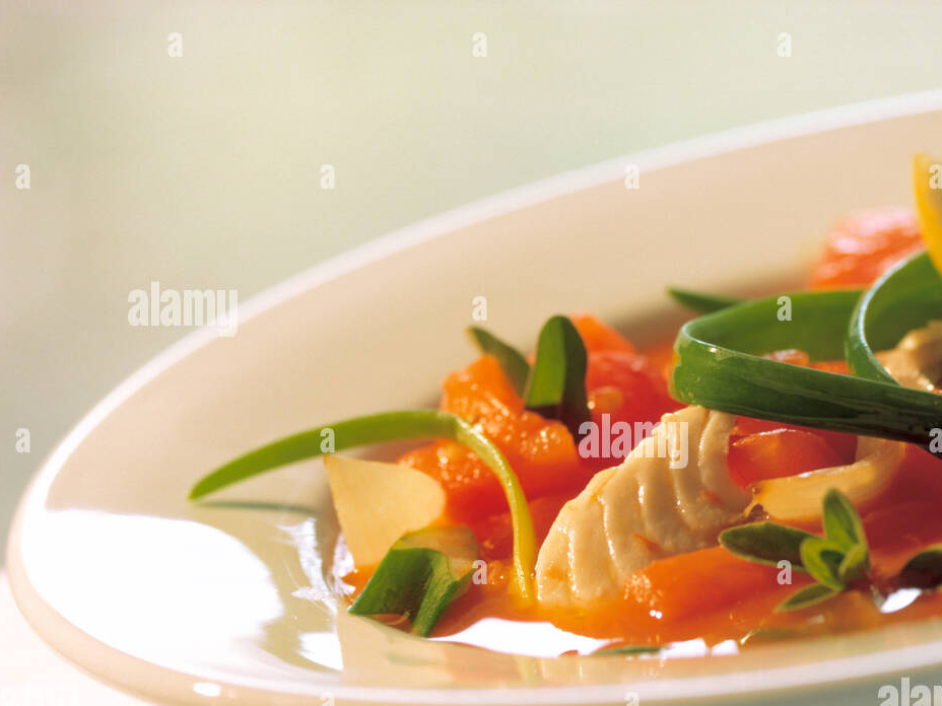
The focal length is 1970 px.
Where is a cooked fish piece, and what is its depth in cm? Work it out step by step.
Pixel: (645, 510)
Endpoints: (539, 597), (731, 428)
Size in the image = √((731 − 539)² + (597 − 428)²) = 256 px
Actual size ≈ 3.8 cm
Distance from the camera = focal length × actual size / size in the image = 1970 × 3.8 / 256 = 29.2 cm
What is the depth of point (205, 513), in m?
0.33
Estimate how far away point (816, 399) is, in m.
0.29
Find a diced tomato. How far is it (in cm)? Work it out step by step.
Pixel: (509, 434)
Endpoints: (441, 408), (582, 485)
Size in the image = √((582 − 441)² + (485 − 408)²) = 161 px
Actual size ≈ 2.6 cm
Distance from the camera = focal length × actual size / size in the image = 1970 × 2.6 / 161 = 31.8 cm
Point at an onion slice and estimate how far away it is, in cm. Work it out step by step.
Pixel: (825, 480)
Endpoints: (753, 505), (902, 456)
Size in the image = √((902 − 753)² + (505 − 456)²) = 157 px
Actual size ≈ 2.3 cm
Distance from the camera = focal length × actual size / size in the image = 1970 × 2.3 / 157 = 28.9 cm
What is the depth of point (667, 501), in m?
0.29
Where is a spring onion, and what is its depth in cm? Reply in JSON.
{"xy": [880, 402], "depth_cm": 28.3}
